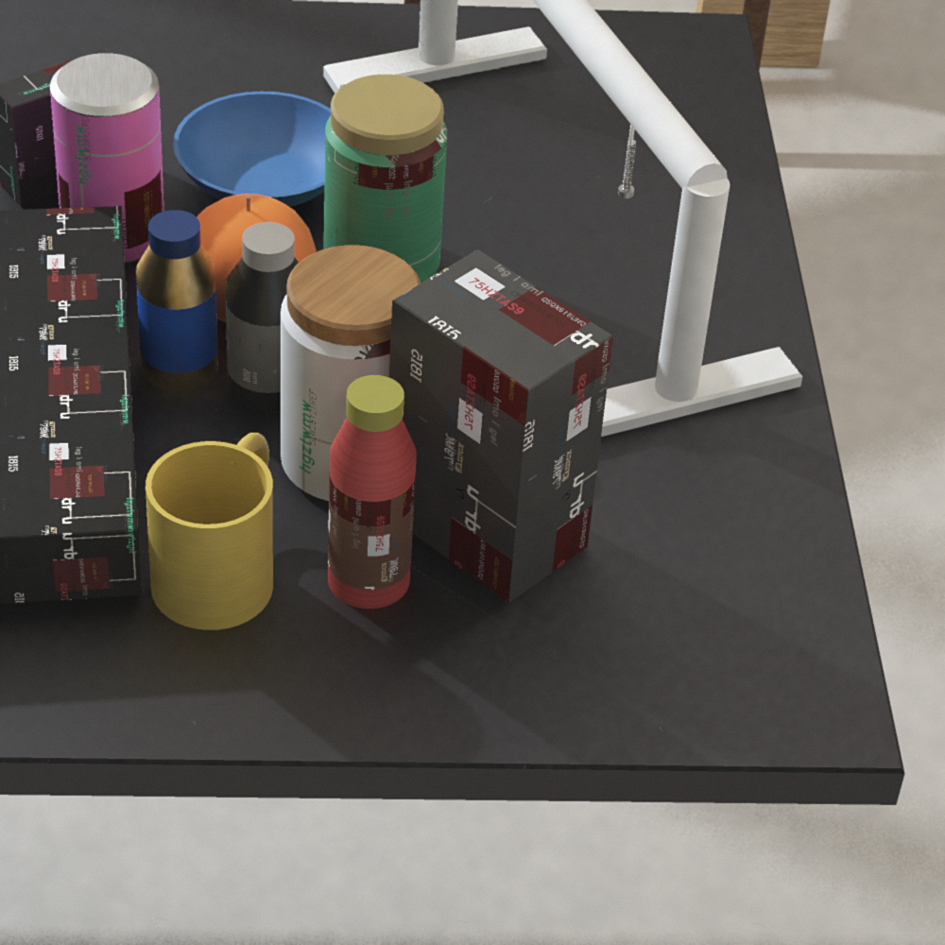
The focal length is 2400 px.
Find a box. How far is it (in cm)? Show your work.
Location: (500, 420)
Edge pixels: (471, 576), (509, 269)
Apparent span = √((509 - 471)² + (576 - 269)²) = 309 px
True span ≈ 17.6 cm
Distance = focal length · true span / apparent span = 2400 · 17.6 / 309 = 136.7 cm
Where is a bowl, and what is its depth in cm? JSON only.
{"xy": [256, 146], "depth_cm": 162.9}
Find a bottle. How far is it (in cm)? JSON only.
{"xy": [258, 315], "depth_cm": 139.1}
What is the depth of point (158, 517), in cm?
126.6
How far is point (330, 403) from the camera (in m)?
1.329
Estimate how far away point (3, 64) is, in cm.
169.3
